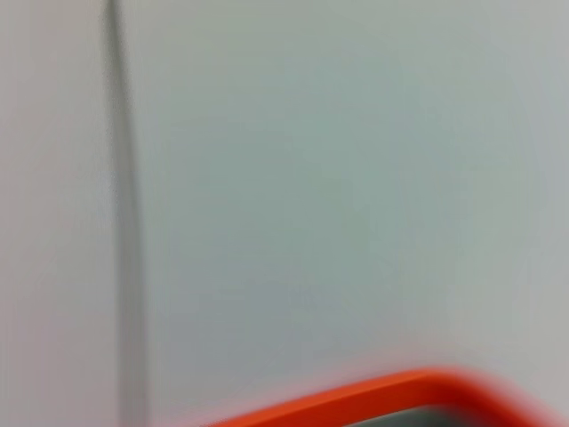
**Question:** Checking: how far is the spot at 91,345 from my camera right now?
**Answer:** 26.9cm.

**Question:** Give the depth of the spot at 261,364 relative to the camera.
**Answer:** 32.0cm.

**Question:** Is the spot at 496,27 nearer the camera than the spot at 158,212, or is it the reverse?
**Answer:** The spot at 158,212.

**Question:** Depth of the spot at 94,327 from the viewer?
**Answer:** 26.7cm.

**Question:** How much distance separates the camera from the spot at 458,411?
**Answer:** 36.1cm.

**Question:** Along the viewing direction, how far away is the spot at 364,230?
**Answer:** 32.2cm.

